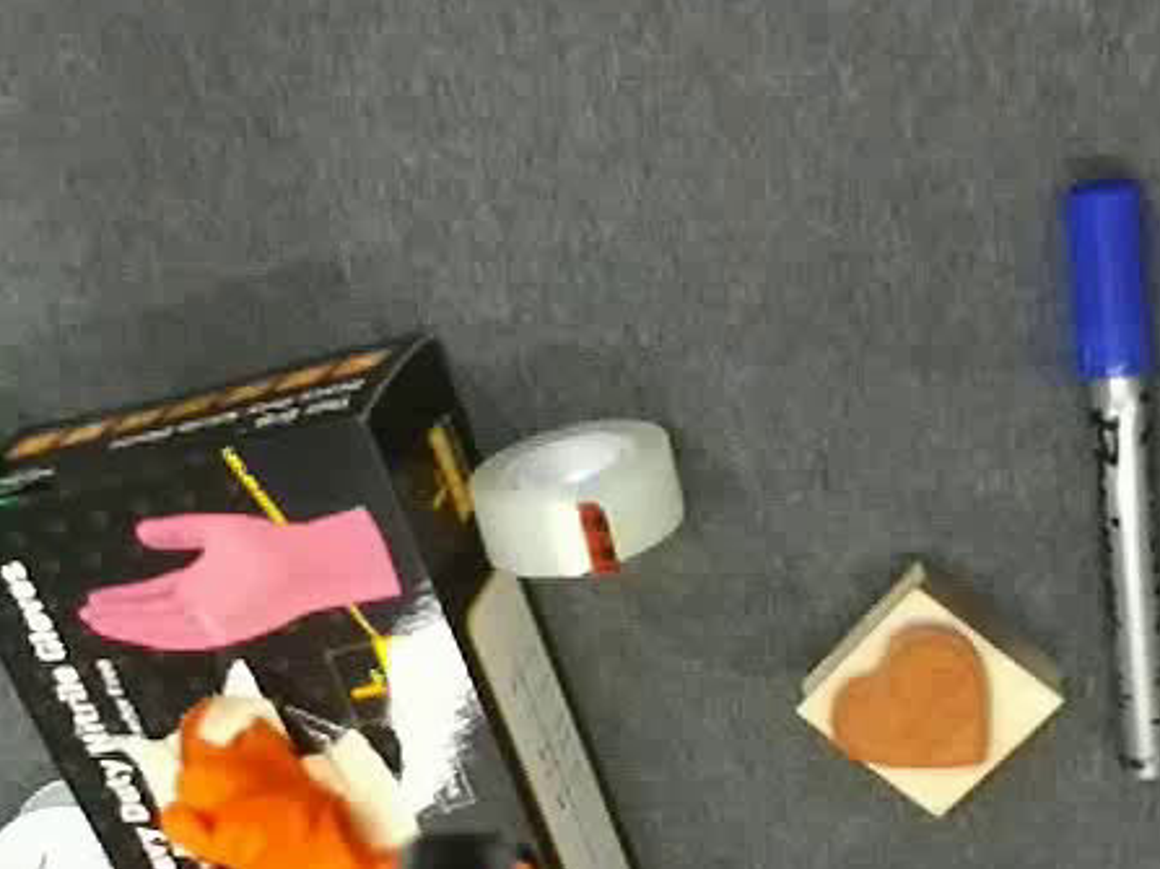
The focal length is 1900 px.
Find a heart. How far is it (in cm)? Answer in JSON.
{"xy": [919, 701], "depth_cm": 51.7}
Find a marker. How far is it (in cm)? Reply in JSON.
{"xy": [1104, 208], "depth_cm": 44.1}
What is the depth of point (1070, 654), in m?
0.521
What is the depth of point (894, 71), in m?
0.449
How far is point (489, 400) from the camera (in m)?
0.515
